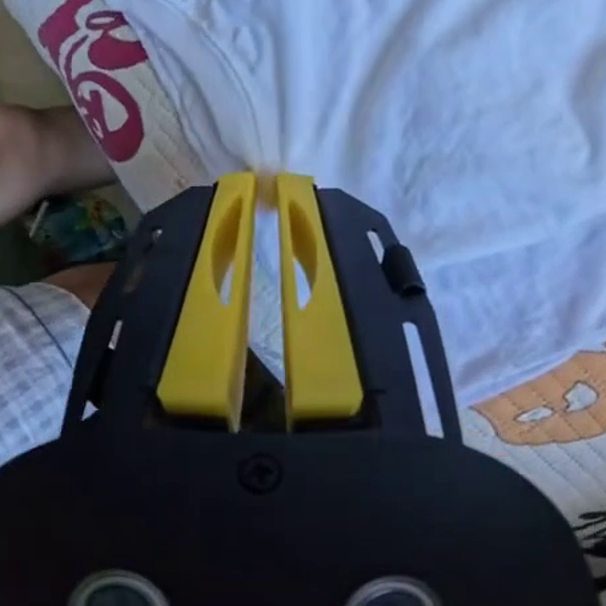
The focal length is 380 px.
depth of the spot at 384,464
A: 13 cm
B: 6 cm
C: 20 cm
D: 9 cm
B: 6 cm
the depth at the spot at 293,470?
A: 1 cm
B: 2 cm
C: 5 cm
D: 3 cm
C: 5 cm
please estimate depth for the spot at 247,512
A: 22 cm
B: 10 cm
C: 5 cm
C: 5 cm
